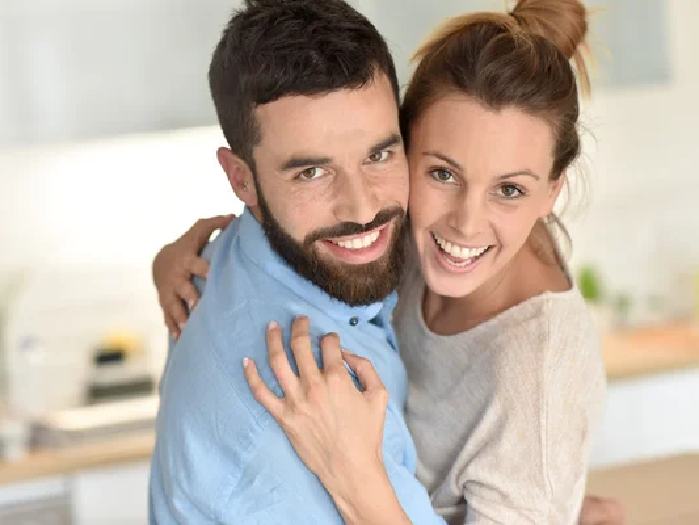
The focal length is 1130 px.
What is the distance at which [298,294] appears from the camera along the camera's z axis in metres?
1.55

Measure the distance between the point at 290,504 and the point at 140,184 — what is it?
243 cm

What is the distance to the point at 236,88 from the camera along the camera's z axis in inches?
59.6

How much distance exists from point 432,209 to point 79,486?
70.8 inches

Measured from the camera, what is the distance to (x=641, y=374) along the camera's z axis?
3649mm

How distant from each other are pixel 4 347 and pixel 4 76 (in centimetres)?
85

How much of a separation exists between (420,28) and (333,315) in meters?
2.21

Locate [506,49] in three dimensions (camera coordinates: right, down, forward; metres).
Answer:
(0.23, -0.31, 1.67)

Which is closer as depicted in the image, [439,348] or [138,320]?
[439,348]

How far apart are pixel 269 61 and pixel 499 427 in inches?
24.0

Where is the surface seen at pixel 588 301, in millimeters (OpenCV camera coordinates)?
(867, 141, 4110)

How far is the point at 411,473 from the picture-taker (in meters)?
1.60

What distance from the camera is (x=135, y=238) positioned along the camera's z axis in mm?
3730

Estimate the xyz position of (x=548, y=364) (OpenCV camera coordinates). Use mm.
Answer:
(283, 144, 1607)

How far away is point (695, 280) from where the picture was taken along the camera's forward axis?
4153mm

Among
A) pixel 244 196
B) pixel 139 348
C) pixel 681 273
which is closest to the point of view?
pixel 244 196

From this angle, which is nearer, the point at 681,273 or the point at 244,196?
the point at 244,196

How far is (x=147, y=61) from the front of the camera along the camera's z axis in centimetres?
339

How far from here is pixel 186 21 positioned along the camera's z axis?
340 centimetres

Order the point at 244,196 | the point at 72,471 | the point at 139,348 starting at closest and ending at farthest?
the point at 244,196 → the point at 72,471 → the point at 139,348

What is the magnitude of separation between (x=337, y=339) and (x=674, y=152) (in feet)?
10.3

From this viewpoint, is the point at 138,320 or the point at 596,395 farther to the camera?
the point at 138,320

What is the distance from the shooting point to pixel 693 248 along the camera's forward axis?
4415mm
